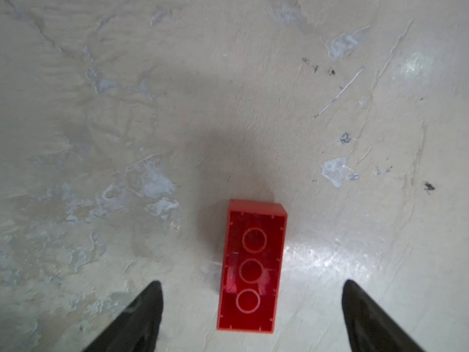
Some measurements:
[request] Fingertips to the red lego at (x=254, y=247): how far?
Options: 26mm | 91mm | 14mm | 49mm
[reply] 26mm
